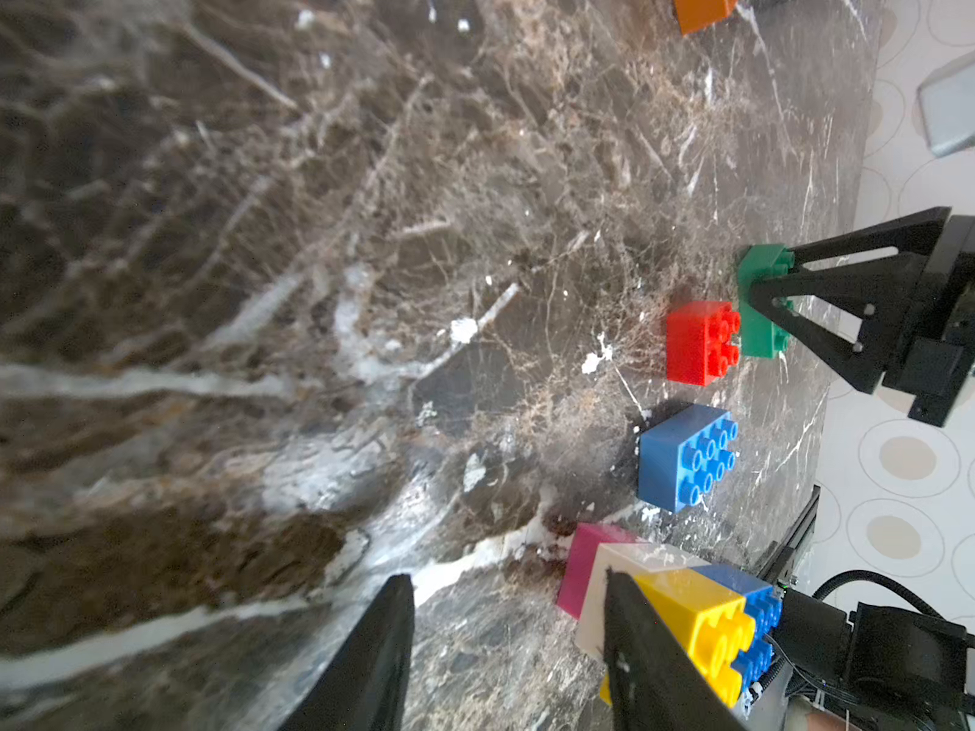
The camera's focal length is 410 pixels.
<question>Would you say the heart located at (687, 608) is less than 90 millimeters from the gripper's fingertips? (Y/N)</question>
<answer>Y.</answer>
